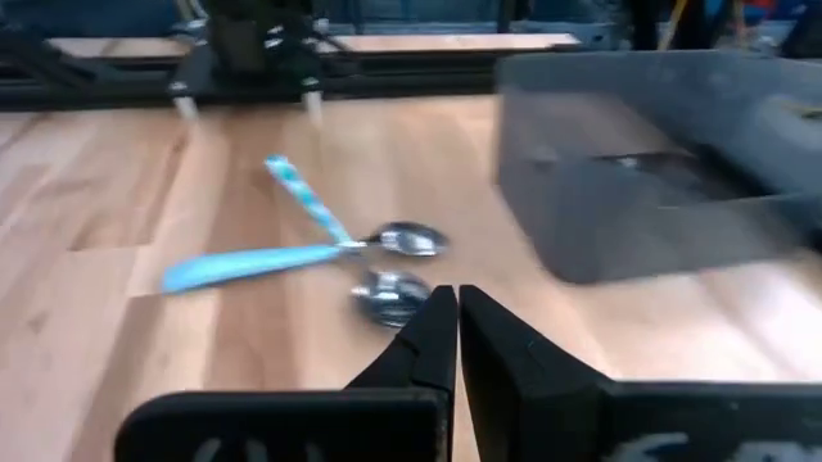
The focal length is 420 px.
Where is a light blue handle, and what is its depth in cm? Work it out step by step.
Pixel: (207, 270)
Opposite edges: (164, 279), (328, 245)
Span in pixels = sqrt((328 - 164)^2 + (279 - 245)^2) = 167 px
Actual span ≈ 8.7 cm
Depth = focal length * actual span / span in pixels = 420 * 8.7 / 167 = 21.9 cm
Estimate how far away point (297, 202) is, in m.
0.277
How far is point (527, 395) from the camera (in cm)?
5.7
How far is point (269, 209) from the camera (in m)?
0.270
